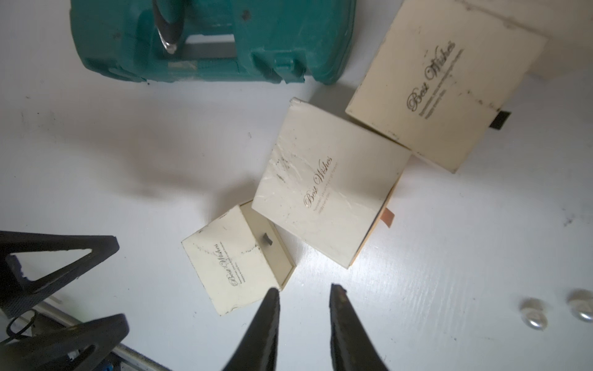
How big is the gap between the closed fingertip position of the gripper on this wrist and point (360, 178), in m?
0.083

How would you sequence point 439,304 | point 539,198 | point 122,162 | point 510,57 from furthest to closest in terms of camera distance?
point 122,162 > point 439,304 > point 539,198 > point 510,57

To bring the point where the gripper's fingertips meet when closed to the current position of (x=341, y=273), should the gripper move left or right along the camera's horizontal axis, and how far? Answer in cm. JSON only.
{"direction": "right", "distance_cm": 3.9}

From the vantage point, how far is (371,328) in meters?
0.189

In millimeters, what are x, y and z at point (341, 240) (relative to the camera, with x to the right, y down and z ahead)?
(32, 39, 152)

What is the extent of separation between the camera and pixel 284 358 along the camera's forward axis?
0.219 meters

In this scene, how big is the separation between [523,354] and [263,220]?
8.88 inches

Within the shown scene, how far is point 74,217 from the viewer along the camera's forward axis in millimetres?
283

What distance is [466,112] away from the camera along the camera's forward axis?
0.121m

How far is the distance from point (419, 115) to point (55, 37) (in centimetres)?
41.3

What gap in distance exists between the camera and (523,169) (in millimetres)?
145

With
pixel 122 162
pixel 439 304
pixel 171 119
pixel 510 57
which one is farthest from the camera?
pixel 122 162

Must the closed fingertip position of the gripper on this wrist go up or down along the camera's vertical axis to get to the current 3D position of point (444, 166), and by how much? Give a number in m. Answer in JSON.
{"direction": "up", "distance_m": 0.061}

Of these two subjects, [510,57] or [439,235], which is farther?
[439,235]

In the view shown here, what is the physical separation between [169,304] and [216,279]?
0.119m

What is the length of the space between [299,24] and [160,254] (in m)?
0.265

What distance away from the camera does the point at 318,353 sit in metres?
0.207

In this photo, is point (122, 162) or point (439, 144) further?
point (122, 162)

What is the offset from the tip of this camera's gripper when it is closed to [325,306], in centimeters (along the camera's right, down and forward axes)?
(2.6, 5.9, 10.4)

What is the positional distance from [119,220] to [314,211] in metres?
0.260

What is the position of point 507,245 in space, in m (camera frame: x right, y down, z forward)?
(0.154, 0.042, 0.152)

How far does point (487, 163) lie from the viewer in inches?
5.90

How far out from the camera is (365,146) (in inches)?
5.50

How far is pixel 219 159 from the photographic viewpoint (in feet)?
0.683

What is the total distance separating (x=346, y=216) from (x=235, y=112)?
136 mm

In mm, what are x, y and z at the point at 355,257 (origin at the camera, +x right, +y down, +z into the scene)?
(42, 50, 152)

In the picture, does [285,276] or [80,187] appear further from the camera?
[80,187]
